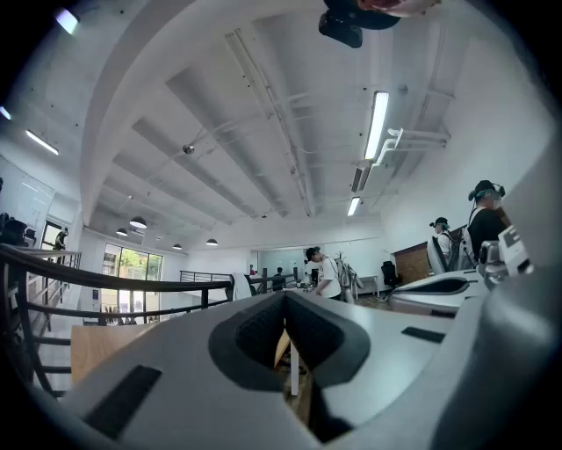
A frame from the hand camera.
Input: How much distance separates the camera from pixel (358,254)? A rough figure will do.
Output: roughly 4.6m
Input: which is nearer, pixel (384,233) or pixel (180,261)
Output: pixel (384,233)
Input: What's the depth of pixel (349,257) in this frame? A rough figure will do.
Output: roughly 4.7m
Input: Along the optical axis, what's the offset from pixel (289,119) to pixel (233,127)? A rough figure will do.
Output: roughly 0.3m
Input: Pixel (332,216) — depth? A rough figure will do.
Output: roughly 5.4m
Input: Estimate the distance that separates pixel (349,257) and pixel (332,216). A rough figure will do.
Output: roughly 1.8m
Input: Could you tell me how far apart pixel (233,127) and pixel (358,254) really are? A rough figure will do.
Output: roughly 5.5m
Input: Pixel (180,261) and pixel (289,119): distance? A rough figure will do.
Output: roughly 7.7m
